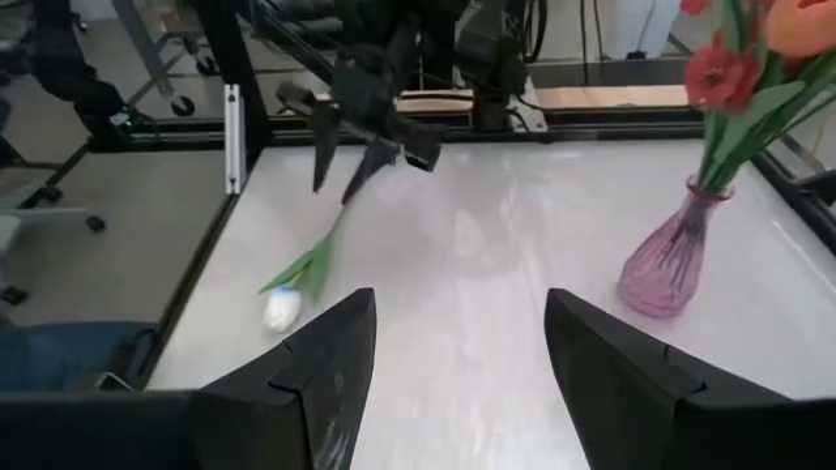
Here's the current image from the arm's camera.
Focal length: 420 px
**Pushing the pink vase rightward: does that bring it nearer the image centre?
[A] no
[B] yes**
A

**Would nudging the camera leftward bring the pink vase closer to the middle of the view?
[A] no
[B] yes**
A

